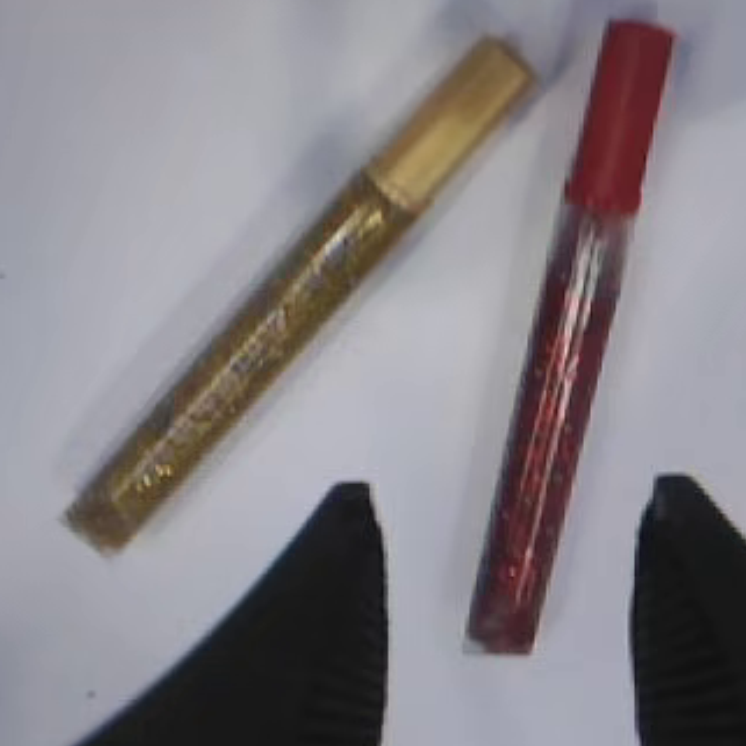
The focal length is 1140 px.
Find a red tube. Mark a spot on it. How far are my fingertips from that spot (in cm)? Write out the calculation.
Where the fingertips would meet: pixel (503, 511), depth ~ 12.1 cm
Red tube: pixel (568, 338), depth ~ 20.3 cm
Forward = object depth - fingertip depth = 20.3 - 12.1 = 8.2 cm
Right of the fingertips ~ 1.1 cm
Down from the fingertips ~ -1.4 cm
Total distance = sqrt(forward**2 + right**2 + down**2) = sqrt(8.2**2 + 1.1**2 + (-1.4)**2) = 8.4 cm
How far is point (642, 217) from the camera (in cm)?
20.8
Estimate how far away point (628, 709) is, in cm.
24.3
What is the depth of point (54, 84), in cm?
20.8
